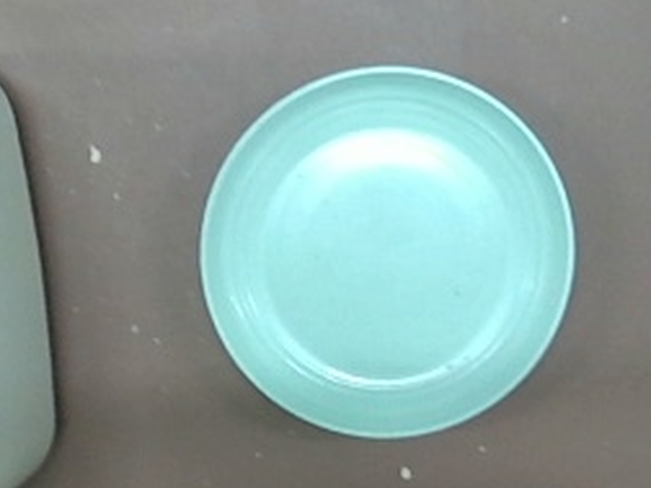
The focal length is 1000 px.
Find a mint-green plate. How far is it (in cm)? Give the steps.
Pixel: (391, 249)
Edges: (202, 253), (574, 253)
Apparent size = 574 - 202 = 372 px
True size ≈ 19.9 cm
Depth = focal length * true size / apparent size = 1000 * 19.9 / 372 = 53.5 cm
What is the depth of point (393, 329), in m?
0.562
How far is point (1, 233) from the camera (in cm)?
50.4
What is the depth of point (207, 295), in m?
0.549
